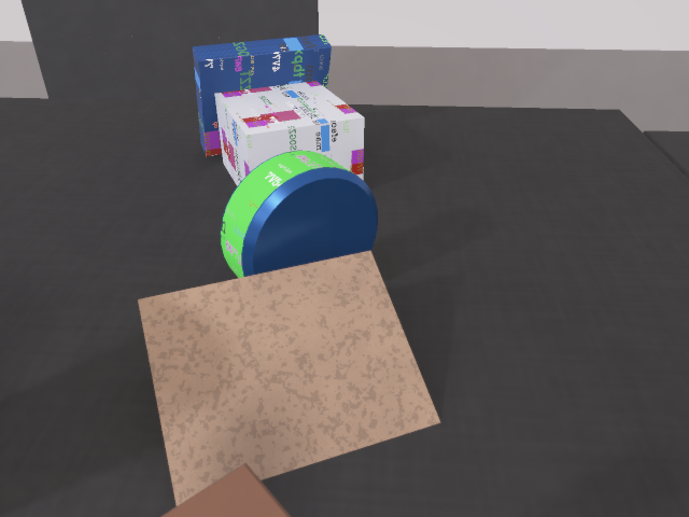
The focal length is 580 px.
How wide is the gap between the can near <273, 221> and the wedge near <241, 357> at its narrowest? 0.7 centimetres
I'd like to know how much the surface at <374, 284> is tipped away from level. 28°
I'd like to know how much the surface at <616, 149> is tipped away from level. 0°
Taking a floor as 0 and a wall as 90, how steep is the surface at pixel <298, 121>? 1°
